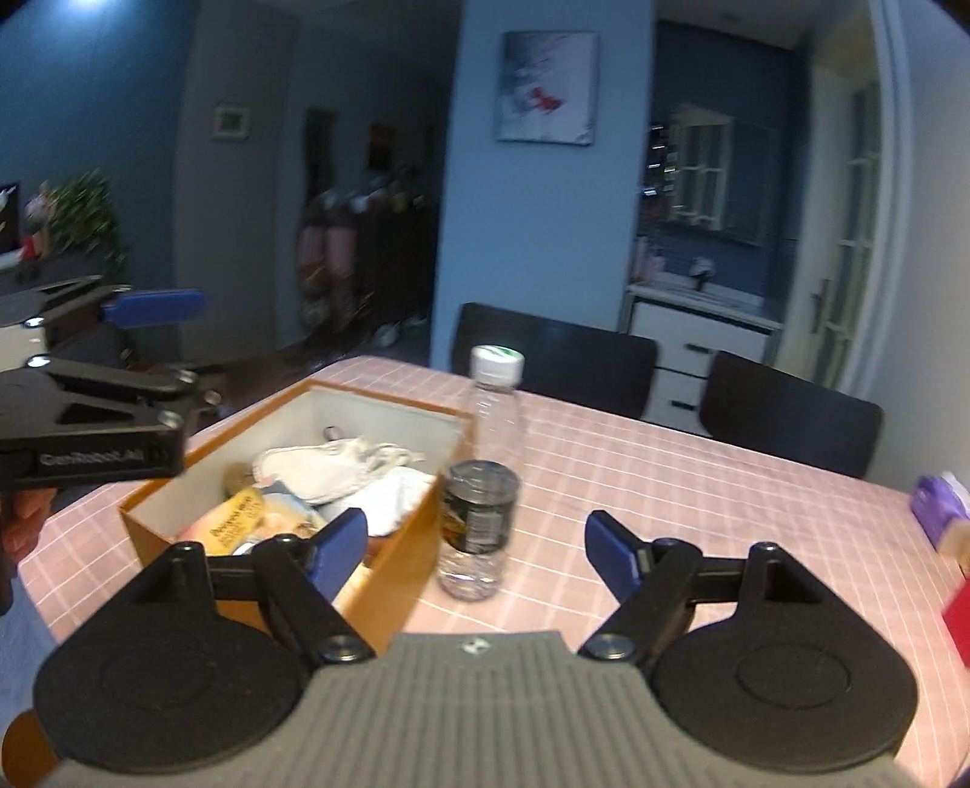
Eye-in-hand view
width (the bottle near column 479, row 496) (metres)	0.055
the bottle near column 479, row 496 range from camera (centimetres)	34.8
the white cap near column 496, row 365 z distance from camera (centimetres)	32.1
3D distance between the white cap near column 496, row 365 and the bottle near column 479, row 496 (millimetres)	103
